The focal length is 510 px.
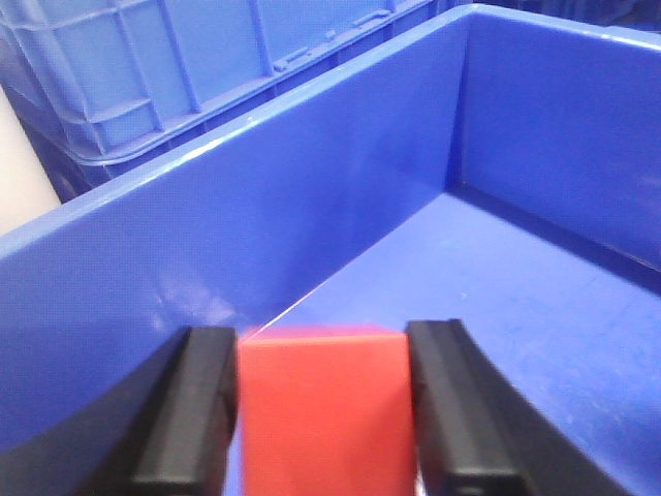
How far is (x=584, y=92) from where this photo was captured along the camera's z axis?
37.1cm

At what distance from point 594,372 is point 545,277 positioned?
8.8 centimetres

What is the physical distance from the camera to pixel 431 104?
1.438 ft

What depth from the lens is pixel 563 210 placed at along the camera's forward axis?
0.431m

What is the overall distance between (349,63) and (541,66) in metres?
0.146

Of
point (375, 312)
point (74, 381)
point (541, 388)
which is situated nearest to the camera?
point (74, 381)

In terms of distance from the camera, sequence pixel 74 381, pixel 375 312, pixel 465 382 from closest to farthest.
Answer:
pixel 465 382 → pixel 74 381 → pixel 375 312

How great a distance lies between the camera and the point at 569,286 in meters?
0.403

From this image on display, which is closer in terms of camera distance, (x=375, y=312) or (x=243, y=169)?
(x=243, y=169)

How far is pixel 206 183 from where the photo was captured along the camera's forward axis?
0.320 m

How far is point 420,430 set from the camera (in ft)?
0.288

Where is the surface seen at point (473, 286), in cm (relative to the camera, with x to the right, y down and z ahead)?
(12.8, 5.1, 42.1)

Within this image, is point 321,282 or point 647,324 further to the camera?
point 321,282

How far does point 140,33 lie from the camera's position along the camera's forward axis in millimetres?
318

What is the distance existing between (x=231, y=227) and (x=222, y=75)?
112mm

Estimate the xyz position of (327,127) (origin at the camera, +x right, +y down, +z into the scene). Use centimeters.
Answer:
(0.7, -7.1, 37.1)

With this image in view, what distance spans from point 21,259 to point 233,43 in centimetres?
20.2

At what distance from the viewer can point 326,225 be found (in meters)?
0.414

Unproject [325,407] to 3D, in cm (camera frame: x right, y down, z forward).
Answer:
(0.1, 3.5, 9.9)

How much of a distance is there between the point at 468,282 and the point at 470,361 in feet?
1.143

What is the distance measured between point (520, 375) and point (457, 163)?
0.214 meters

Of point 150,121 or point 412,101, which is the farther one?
point 412,101

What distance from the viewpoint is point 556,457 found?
0.068 m
